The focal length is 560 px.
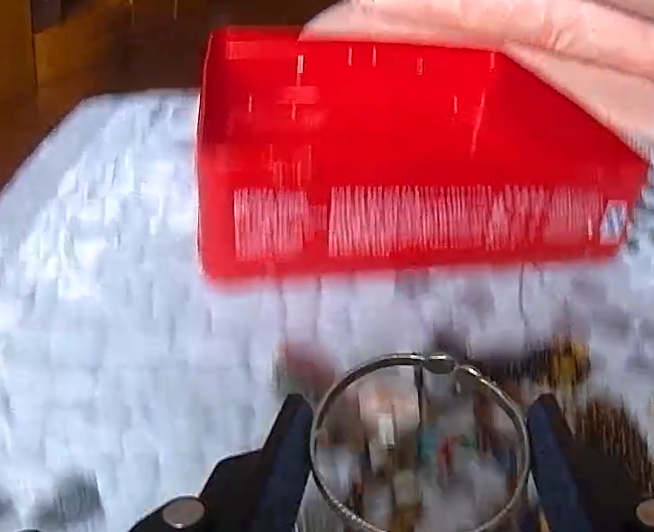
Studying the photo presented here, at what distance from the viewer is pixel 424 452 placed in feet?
0.645

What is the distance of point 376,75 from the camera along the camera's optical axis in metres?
0.442

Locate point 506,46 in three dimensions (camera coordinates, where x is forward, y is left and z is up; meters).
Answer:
(0.927, -0.319, 0.408)

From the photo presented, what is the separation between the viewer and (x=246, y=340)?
24.0 centimetres

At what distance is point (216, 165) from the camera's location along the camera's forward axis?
229 mm

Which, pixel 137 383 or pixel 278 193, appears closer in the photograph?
pixel 137 383

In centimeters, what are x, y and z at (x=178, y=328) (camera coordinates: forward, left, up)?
(24.3, 6.7, -2.7)

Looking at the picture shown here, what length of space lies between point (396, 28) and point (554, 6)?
293 mm

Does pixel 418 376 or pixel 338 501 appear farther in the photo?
pixel 418 376

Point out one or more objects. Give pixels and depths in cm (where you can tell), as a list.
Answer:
- grey leaf-patterned quilt (58, 316): 24.2 cm
- red tin box (420, 160): 24.2 cm
- silver bangle (345, 507)

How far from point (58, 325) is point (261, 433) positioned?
0.371 feet

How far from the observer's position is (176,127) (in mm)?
410

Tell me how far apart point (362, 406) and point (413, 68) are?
326 mm

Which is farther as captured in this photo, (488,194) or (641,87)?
(641,87)

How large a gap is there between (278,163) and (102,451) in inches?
5.32

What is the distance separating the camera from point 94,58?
6.108ft

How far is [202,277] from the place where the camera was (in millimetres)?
273

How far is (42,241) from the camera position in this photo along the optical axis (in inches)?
11.27
